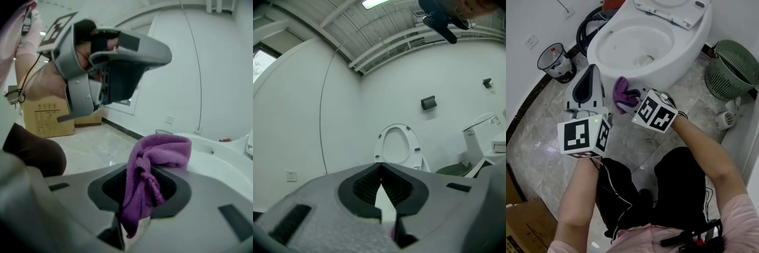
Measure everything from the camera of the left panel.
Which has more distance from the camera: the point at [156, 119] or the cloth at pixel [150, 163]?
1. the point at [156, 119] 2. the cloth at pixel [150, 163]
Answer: 1. the point at [156, 119]
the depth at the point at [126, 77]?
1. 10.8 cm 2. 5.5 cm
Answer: 1. 10.8 cm
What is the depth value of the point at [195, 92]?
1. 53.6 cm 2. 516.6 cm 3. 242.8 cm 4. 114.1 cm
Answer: 1. 53.6 cm
